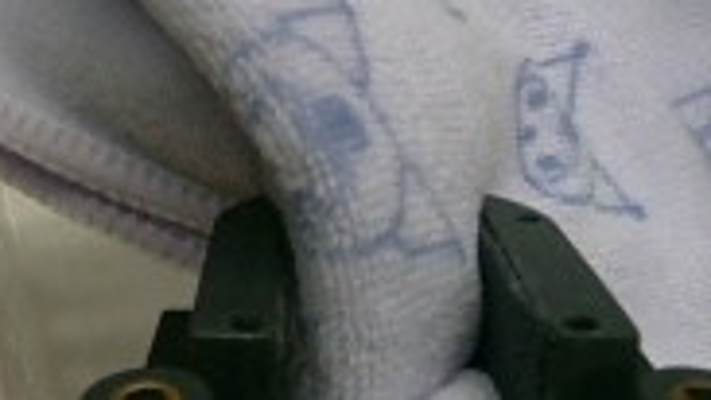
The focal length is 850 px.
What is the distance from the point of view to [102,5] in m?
0.10

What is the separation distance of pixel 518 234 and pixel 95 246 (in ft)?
0.54

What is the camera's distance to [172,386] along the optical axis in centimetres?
7.3

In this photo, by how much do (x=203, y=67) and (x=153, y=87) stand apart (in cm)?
1.1

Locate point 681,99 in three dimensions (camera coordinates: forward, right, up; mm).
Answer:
(164, 61, 19)

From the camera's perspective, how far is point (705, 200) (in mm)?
145

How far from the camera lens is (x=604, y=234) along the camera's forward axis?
5.09 inches

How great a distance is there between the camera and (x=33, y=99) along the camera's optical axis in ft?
0.32

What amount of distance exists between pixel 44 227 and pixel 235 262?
162mm

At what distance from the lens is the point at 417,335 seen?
88 mm

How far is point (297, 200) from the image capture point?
8.8 centimetres

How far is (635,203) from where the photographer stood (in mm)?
135

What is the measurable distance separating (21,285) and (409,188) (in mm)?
162

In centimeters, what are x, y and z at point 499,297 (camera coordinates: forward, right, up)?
(8.9, 1.5, -1.0)

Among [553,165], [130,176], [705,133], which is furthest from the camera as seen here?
[705,133]

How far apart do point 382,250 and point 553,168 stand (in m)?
0.05

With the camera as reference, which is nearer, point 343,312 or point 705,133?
point 343,312

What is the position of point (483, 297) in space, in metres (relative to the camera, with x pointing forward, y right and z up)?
(0.093, 0.014, -0.011)

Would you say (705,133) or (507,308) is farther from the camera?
(705,133)

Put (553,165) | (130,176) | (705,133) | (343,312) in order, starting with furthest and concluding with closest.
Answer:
1. (705,133)
2. (553,165)
3. (130,176)
4. (343,312)

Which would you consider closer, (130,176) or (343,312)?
(343,312)

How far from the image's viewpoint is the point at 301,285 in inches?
3.54

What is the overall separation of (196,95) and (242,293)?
1.10 inches
